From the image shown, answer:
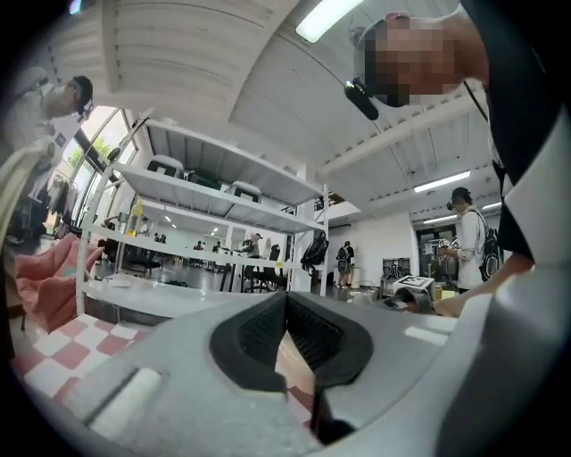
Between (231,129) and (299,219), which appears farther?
(231,129)

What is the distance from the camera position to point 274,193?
176.9 cm

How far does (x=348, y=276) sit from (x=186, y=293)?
5173mm

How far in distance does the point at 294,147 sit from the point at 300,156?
0.654ft

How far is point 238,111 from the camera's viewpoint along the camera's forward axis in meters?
1.568

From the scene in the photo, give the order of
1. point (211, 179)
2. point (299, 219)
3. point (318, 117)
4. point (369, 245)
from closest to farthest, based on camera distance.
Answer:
point (211, 179) < point (299, 219) < point (318, 117) < point (369, 245)

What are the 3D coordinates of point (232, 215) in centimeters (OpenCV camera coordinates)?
(-59.0, -13.2, 141.6)

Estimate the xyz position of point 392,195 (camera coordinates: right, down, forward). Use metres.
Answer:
(3.123, -0.958, 3.295)

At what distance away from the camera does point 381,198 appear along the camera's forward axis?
358.0 cm

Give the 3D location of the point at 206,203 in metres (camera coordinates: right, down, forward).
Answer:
(-0.727, -0.216, 1.115)

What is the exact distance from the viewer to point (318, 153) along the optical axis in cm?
237.2

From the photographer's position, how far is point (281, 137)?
2.076m

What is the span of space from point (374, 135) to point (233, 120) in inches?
88.81

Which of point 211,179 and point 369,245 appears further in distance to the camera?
point 369,245

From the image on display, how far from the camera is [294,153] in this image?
2250mm

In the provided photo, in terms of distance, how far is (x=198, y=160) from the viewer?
44.87 inches

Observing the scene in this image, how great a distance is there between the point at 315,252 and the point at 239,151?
47.42 inches

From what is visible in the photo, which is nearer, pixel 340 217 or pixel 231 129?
pixel 231 129

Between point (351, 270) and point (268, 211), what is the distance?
4.883 m

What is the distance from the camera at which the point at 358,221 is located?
5.350 meters

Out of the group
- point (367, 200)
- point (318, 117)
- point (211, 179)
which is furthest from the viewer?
point (367, 200)

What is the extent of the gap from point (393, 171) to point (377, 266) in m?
3.449

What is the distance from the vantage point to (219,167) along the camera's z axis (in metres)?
1.261
